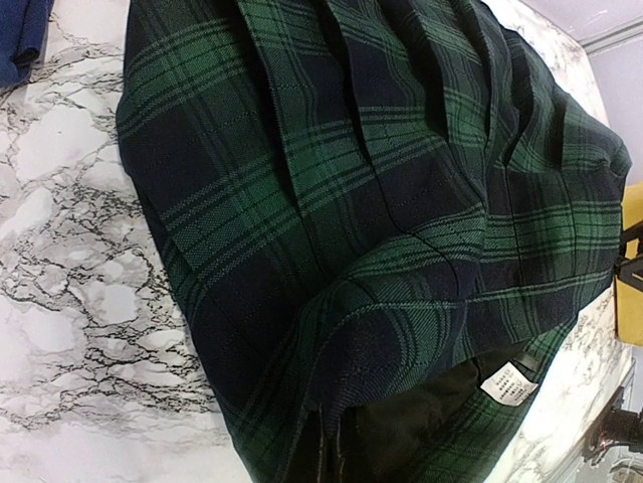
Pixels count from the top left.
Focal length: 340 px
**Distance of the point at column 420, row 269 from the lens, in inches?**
6.2 inches

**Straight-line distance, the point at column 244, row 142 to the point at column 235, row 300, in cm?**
7.8 centimetres

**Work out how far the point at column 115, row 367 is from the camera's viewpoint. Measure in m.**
0.150 metres

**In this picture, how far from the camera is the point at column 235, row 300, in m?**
0.161 metres

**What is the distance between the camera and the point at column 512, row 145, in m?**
0.234 metres

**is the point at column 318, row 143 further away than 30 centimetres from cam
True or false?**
false

